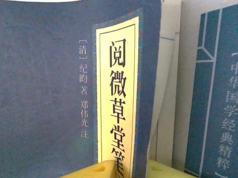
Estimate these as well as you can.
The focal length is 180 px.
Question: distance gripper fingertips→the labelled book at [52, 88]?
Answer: 0.069 meters

